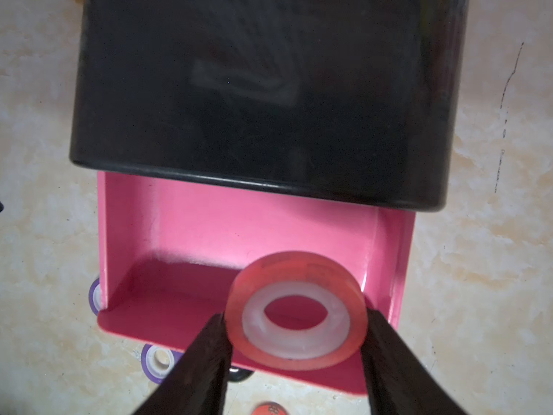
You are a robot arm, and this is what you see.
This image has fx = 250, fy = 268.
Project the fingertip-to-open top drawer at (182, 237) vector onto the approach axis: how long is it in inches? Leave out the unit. 3.0
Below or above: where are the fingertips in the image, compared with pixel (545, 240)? below
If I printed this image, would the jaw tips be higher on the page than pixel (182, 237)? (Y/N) N
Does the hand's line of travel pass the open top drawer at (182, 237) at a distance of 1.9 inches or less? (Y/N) N
